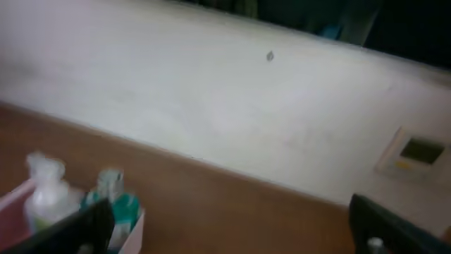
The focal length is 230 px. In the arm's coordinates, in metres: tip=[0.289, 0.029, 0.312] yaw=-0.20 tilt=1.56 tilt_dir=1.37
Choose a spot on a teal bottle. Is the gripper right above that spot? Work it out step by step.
Teal bottle: at (124, 201)
Spot straight below the gripper: below the image
Offset right in the image ≈ -0.100 m
Offset up in the image ≈ 0.173 m
Image right, in the arm's axes = (cos(yaw), sin(yaw)) = (cos(-0.20), sin(-0.20)) = (0.980, -0.199)
Image up, in the arm's axes = (-sin(yaw), cos(yaw)) = (0.199, 0.980)
Move = offset right · image right + offset up · image up = -0.100 · (0.980, -0.199) + 0.173 · (0.199, 0.980) = (-0.064, 0.189) m
New position = tip + move = (0.289, 0.029) + (-0.064, 0.189) = (0.225, 0.218) m
Distance to move = √((-0.064)² + 0.189²) = 0.200 m
Lined up (within 0.02 m)? 0.200 ≥ 0.02, so no
